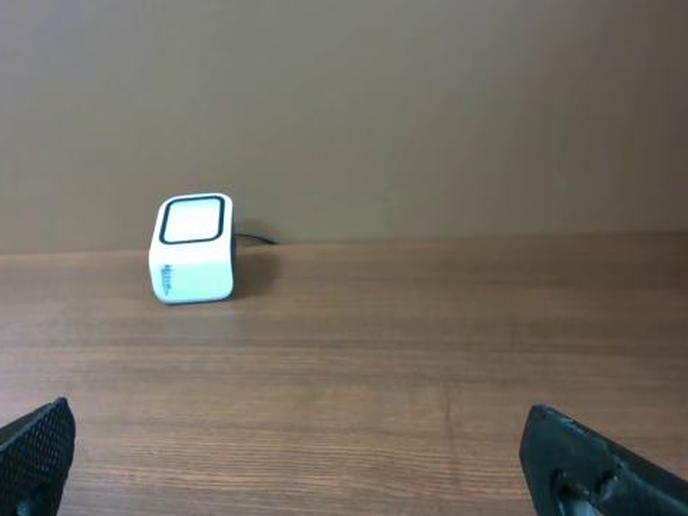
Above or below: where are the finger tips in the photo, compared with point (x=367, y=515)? In the photo, the finger tips are above point (x=367, y=515).
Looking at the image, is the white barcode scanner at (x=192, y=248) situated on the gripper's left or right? Left, I think.
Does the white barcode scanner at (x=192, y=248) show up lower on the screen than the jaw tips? No.
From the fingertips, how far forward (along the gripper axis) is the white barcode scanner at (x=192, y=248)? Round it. Roughly 39 cm.
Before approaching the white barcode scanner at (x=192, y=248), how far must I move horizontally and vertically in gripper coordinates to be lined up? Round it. Move the gripper 12 cm to the left and 13 cm down.
